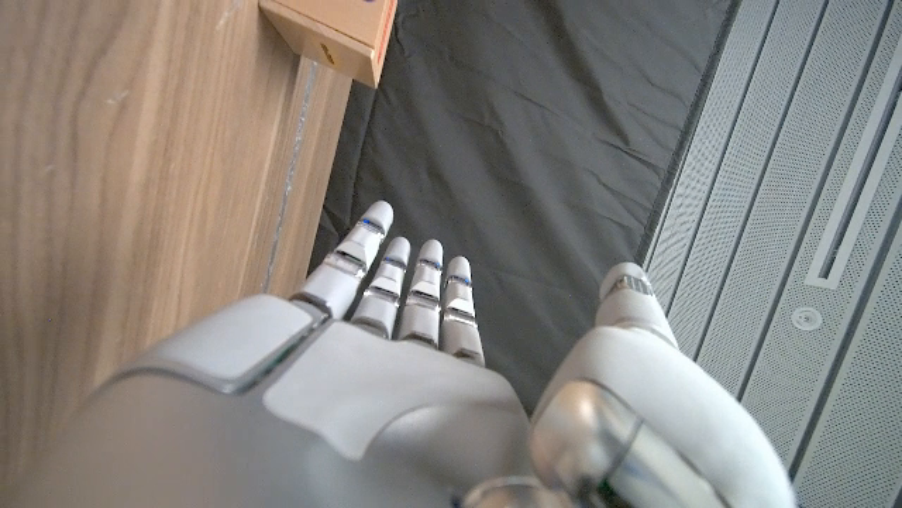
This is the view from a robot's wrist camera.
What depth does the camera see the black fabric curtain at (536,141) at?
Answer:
30.1 in from the camera.
